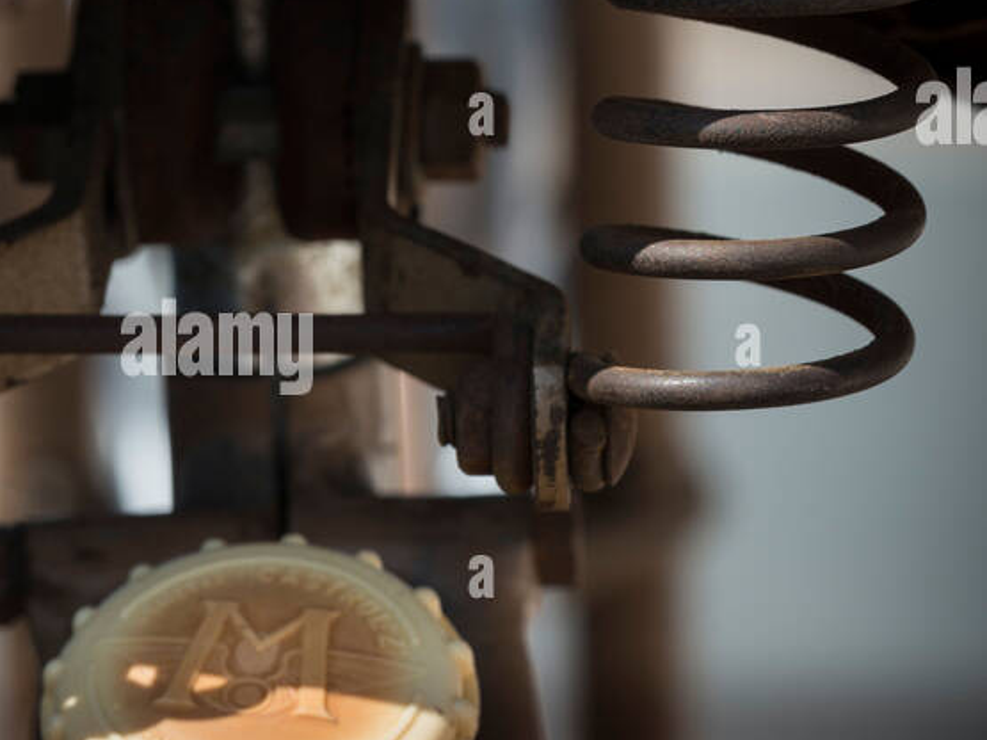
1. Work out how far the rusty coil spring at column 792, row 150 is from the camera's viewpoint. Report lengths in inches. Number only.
22.1
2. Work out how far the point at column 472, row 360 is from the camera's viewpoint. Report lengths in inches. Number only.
23.4
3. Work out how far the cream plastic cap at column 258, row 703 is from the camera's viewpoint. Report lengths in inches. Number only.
22.4
